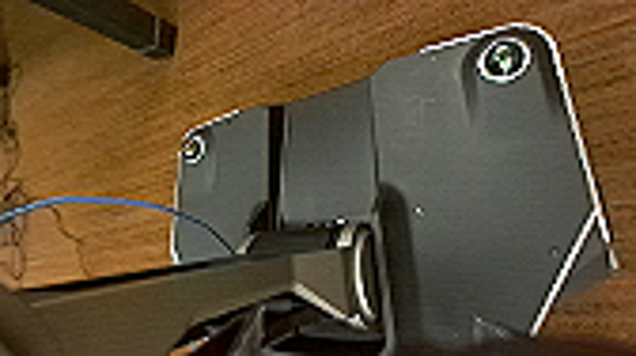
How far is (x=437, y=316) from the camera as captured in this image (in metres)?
0.398

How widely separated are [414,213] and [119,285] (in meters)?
0.342

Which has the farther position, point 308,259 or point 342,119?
point 342,119

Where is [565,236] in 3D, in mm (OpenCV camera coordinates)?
(259, 62, 357)

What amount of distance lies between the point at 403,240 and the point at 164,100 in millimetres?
789

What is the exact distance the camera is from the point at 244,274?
251mm

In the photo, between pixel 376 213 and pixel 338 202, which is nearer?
pixel 376 213

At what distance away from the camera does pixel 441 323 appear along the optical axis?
0.396m

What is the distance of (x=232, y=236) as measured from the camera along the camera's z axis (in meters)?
0.586

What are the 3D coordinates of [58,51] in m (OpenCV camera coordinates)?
(-0.882, -0.433, 1.166)

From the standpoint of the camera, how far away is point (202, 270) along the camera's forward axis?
220 millimetres

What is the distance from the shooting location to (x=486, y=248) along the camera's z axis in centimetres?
39.5

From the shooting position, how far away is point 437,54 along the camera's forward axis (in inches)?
18.30

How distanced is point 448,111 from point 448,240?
165mm

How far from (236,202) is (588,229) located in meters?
0.486

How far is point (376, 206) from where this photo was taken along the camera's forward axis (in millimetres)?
427

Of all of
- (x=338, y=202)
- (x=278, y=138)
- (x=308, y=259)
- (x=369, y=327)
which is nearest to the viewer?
(x=308, y=259)

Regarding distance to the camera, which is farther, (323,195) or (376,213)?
(323,195)

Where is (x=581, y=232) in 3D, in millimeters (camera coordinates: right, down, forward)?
(269, 56, 349)

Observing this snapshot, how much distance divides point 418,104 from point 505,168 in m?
0.138

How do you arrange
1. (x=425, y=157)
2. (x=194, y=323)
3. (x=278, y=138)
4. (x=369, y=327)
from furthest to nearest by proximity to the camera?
(x=278, y=138) > (x=425, y=157) > (x=369, y=327) > (x=194, y=323)

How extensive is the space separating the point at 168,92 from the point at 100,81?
28.5 cm

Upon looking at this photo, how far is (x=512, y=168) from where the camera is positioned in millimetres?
399
